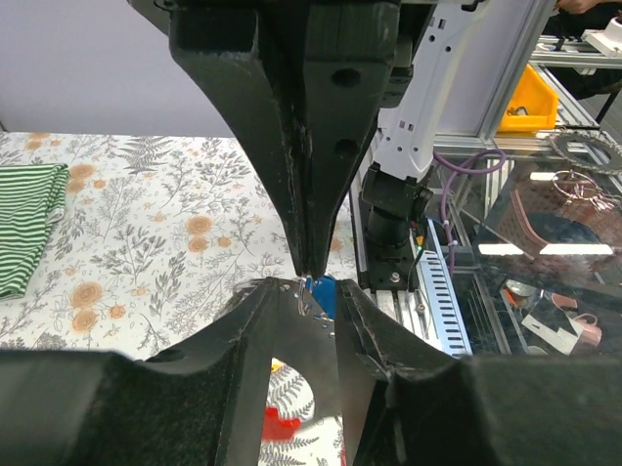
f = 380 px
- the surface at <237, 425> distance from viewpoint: 2.6 in
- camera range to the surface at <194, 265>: 21.4 in
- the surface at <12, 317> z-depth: 18.7 in
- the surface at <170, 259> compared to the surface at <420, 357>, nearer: the surface at <420, 357>
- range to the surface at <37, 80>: 28.7 in
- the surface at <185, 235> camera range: 22.9 in
